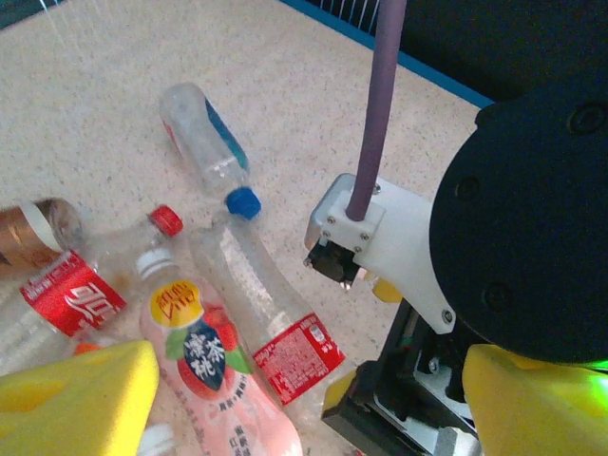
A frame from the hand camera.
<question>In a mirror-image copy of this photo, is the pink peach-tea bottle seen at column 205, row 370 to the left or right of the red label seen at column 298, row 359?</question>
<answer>right</answer>
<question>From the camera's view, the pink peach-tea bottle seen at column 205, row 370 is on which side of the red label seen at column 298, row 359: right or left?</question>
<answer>left</answer>
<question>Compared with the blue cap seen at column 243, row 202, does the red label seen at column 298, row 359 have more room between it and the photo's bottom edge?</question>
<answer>no</answer>
